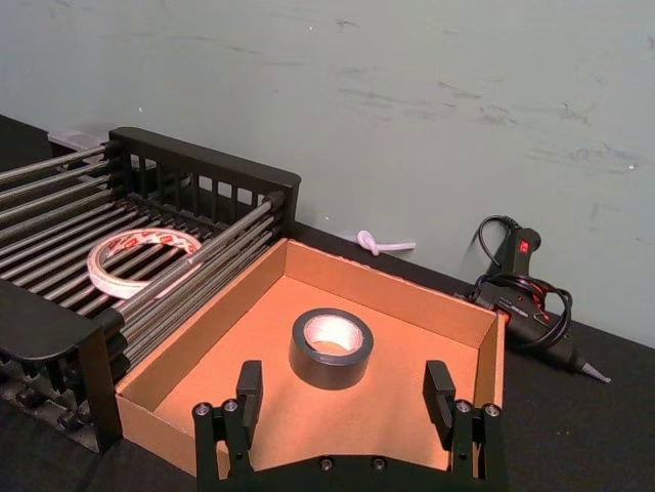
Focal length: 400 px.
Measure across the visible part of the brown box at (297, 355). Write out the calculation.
True size ≈ 23.6 cm
Edge pixels: (146, 359), (503, 351)
Apparent size = √((503 − 146)² + (359 − 351)²) = 357 px
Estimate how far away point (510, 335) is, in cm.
33.6
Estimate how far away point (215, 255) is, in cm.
29.1
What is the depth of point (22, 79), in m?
0.61
